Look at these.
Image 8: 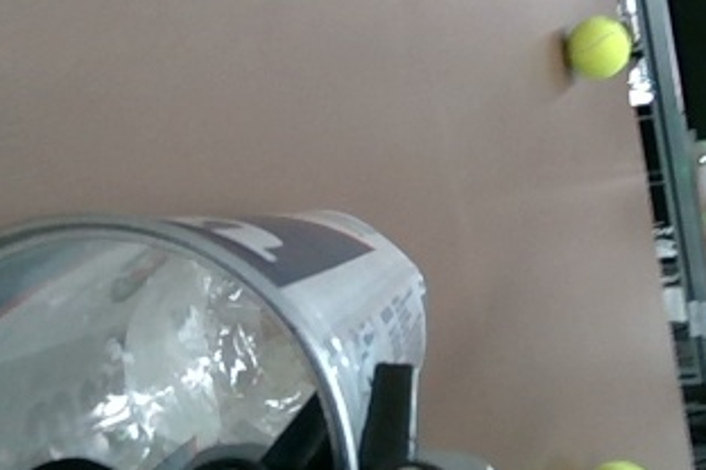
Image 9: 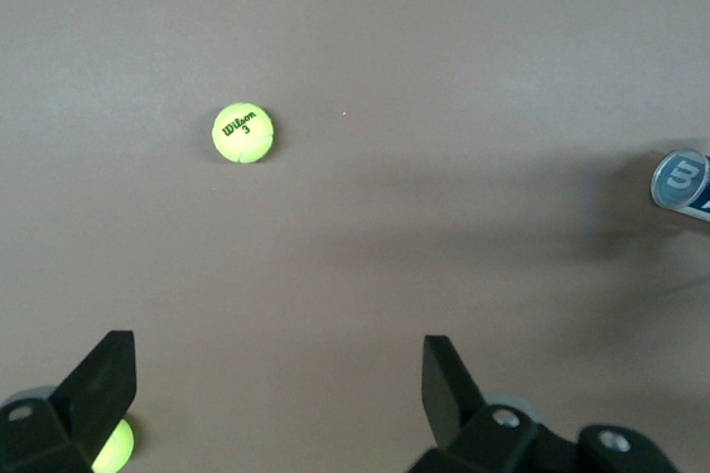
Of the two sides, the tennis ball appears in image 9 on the left.
